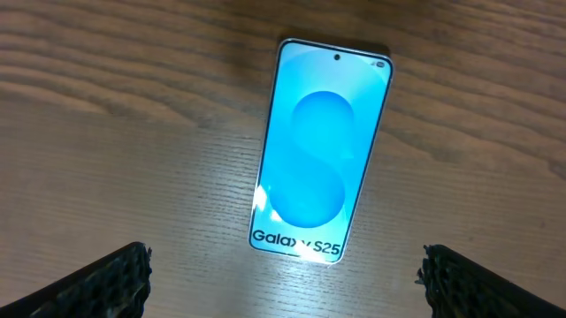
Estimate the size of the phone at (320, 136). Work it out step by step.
True span ≈ 14.4 cm
Edge pixels: (297, 256), (338, 47)
Span in the image = sqrt((338 - 297)^2 + (256 - 47)^2) = 213 px
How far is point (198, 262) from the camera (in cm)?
22.4
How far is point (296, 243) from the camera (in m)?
0.207
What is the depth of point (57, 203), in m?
0.210
